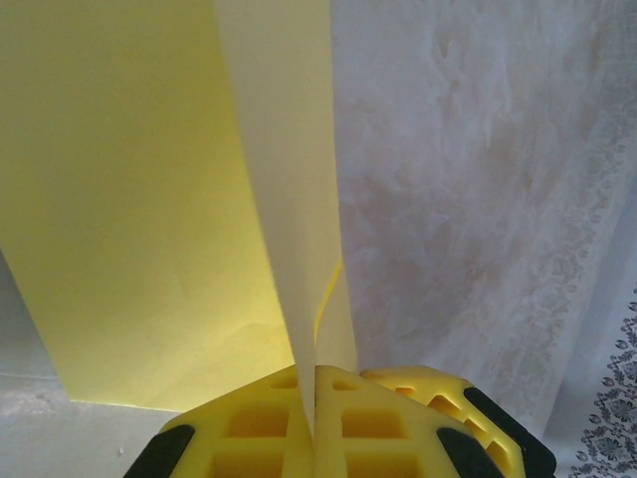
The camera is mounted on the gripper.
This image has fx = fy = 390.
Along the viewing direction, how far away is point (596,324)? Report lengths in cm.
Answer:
About 59.6 centimetres.
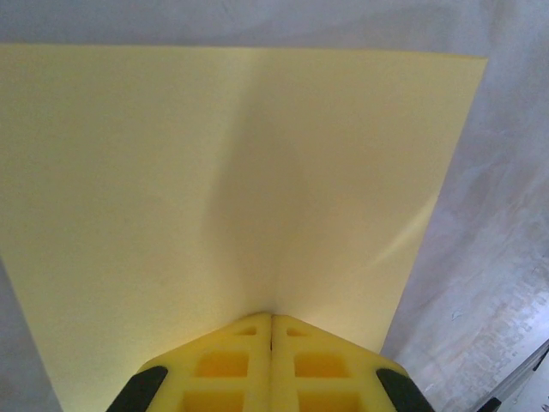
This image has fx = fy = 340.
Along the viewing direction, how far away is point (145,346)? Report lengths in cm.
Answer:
About 7.2 centimetres.
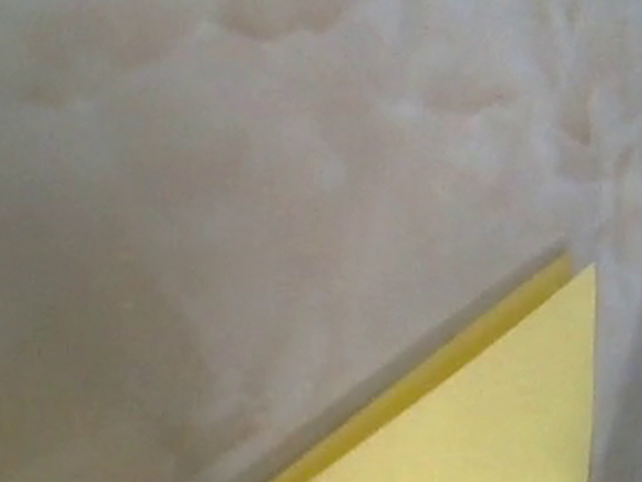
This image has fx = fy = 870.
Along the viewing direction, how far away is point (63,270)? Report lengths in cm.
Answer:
About 7.7 centimetres.
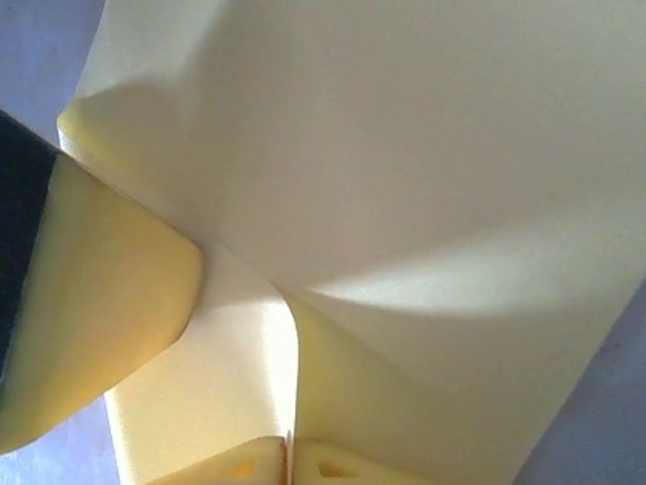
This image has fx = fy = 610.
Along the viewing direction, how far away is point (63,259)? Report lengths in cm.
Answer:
About 6.5 centimetres.
